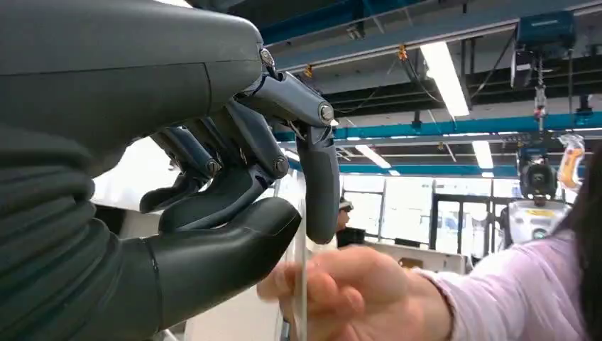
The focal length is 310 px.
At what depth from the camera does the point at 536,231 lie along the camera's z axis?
1.530 meters

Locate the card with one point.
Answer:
(299, 284)

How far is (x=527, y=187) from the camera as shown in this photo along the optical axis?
5.649ft

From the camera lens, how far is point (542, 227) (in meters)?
1.526
